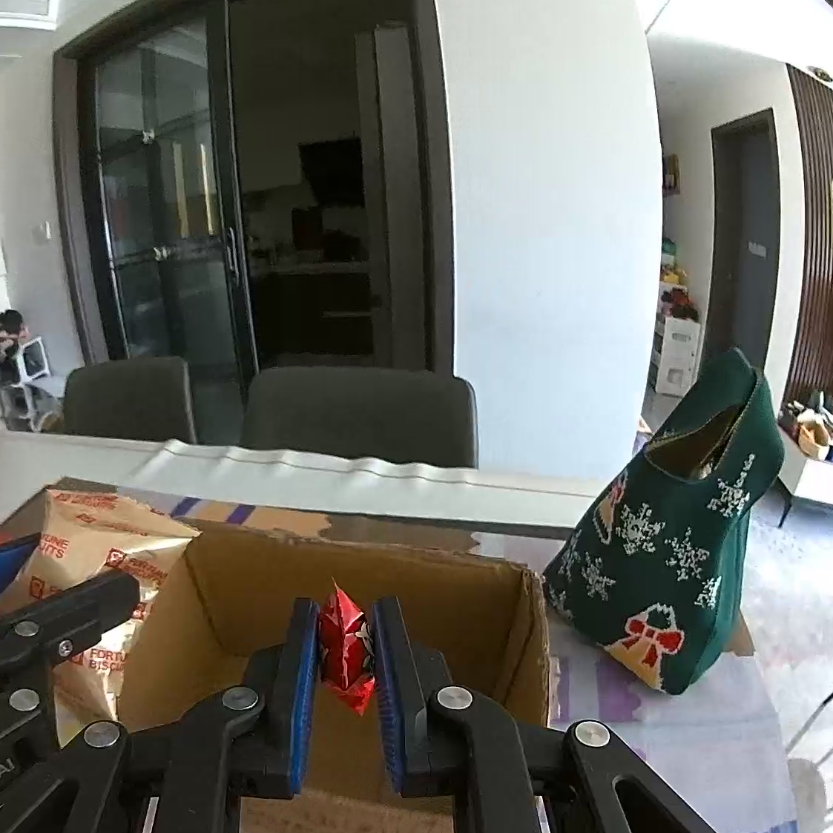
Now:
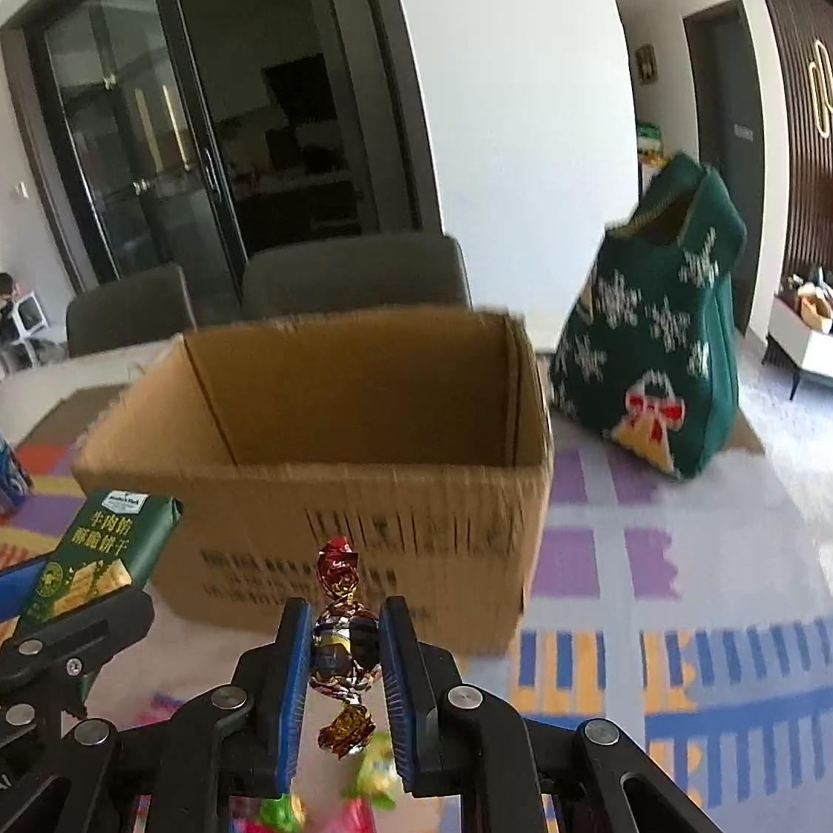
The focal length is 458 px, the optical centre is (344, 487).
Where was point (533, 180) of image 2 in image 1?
[552, 306]
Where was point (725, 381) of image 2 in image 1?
[729, 601]
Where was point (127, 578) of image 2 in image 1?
moved
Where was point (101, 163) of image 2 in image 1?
[128, 215]
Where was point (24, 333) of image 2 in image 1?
[25, 378]
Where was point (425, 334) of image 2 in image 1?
[435, 577]
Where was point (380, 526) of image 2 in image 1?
[364, 828]
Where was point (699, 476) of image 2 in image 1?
[685, 691]
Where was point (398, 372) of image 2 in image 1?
[400, 604]
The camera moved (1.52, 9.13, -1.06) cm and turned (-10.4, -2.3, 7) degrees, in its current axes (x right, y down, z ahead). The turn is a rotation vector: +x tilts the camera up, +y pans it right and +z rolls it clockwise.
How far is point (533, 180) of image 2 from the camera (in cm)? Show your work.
In image 1: (552, 306)
Lens distortion: too large to triangulate
Depth by eye ≈ 98.6 cm
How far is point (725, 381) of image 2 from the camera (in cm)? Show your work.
In image 1: (729, 601)
Lens distortion: too large to triangulate
Depth by eye ≈ 25.9 cm
